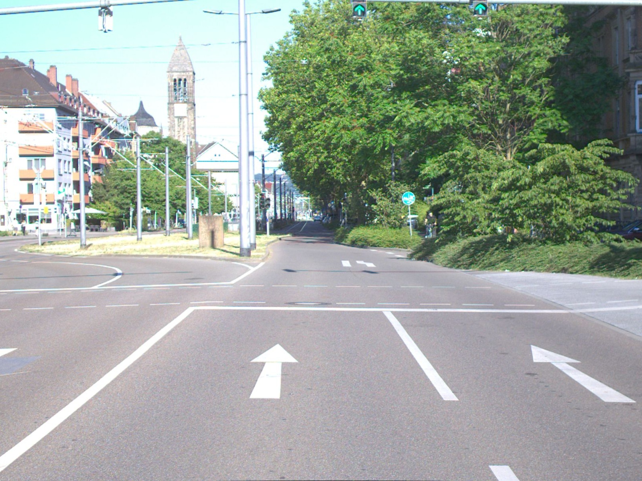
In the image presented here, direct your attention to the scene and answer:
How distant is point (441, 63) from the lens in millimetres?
77957

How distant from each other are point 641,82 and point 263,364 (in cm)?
5289

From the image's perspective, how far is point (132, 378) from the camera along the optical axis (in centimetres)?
1262

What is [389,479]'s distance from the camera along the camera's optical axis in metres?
8.10

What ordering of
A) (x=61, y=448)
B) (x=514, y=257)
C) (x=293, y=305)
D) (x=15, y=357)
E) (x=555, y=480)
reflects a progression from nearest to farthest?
(x=555, y=480) < (x=61, y=448) < (x=15, y=357) < (x=293, y=305) < (x=514, y=257)

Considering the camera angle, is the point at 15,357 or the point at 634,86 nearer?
the point at 15,357

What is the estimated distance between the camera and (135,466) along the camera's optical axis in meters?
8.41

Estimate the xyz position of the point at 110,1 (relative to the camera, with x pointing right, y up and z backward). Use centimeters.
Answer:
(-395, 445, -2575)

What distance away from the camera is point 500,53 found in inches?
2542

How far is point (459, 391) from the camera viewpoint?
473 inches

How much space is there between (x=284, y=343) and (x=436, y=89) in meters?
55.5

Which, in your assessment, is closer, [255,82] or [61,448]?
[61,448]

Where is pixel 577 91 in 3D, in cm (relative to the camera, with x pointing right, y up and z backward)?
(1248, 720, -6688)

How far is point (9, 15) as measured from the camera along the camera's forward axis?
25.8 meters

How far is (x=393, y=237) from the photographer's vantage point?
2545 inches

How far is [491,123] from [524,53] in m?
4.45

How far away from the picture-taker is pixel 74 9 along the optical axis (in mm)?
25629

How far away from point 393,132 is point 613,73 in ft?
36.8

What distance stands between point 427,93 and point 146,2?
45340mm

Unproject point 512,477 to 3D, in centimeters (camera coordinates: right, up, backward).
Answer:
(113, -139, -812)

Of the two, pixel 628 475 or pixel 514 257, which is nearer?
pixel 628 475

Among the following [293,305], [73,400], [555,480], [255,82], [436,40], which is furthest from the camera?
[436,40]

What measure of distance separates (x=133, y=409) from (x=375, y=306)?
11.6 meters
